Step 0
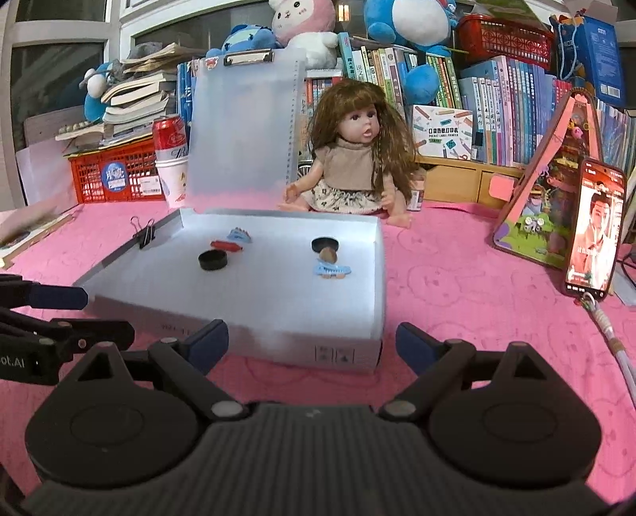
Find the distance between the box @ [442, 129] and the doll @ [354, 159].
Around 7.4 inches.

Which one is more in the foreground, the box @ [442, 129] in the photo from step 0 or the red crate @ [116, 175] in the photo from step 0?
The box.

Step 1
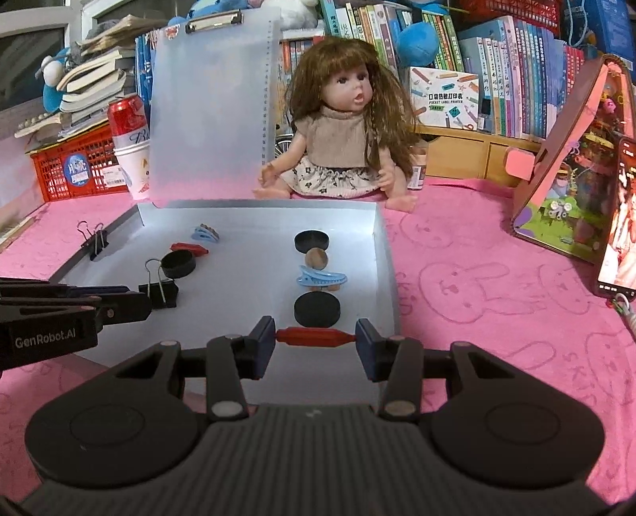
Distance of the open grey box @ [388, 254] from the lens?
Around 8.6 inches.

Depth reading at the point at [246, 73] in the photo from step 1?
Around 14.8 inches.

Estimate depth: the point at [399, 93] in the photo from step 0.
Around 19.7 inches.

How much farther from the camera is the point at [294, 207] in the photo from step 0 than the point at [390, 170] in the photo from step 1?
4.5 inches.

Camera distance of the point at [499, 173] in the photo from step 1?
Around 16.2 inches.

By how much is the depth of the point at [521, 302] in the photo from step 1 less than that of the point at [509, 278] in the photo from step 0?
3.6 inches.

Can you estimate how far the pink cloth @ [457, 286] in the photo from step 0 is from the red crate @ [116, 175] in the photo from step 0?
Around 29.4 inches.

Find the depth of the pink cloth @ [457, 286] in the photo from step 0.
Around 11.6 inches.

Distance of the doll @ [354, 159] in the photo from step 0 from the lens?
Around 17.9 inches.

